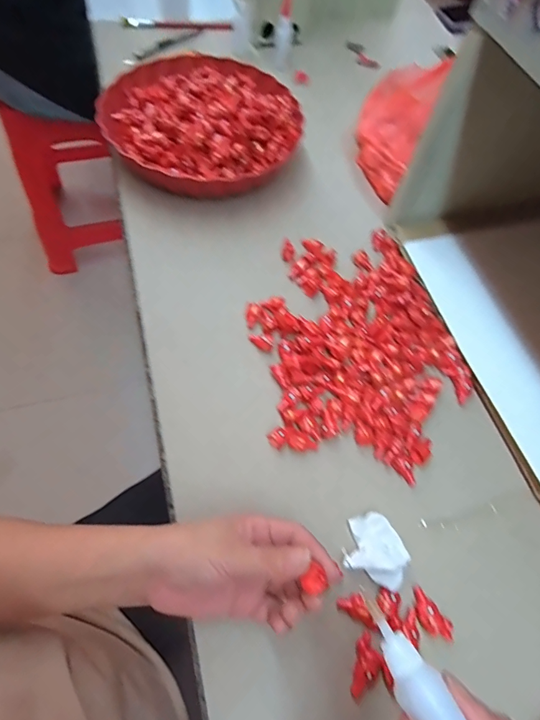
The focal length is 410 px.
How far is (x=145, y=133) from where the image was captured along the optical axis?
50.3 centimetres

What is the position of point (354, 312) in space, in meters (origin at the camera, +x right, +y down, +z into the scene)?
(0.089, -0.050, 0.433)

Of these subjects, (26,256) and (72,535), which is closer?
(72,535)

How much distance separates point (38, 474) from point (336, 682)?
1.038 metres

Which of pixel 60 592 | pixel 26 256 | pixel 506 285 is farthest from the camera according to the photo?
pixel 26 256

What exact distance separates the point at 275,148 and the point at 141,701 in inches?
22.71

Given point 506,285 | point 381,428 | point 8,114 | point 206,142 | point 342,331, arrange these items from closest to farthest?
point 381,428
point 342,331
point 206,142
point 506,285
point 8,114

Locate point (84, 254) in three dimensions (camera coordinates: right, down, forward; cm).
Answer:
(-58.6, -33.3, 129.0)

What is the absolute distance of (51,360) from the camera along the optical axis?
3.359 feet

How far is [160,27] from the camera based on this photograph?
2.307ft

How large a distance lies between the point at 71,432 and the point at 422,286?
39.82 inches

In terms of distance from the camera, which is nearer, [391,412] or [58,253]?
[391,412]

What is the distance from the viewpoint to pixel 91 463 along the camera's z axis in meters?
1.151

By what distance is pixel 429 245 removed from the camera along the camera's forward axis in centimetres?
48.0

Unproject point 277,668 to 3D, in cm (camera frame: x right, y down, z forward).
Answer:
(0.5, 23.0, 30.5)

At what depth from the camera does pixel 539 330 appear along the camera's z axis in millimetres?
578

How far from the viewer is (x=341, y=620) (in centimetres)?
31.0

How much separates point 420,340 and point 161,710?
0.408m

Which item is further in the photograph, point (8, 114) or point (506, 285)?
point (8, 114)

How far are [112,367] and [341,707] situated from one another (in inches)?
39.58

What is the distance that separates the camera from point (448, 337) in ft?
1.402

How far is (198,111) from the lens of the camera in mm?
491

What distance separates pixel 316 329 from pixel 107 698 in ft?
1.133
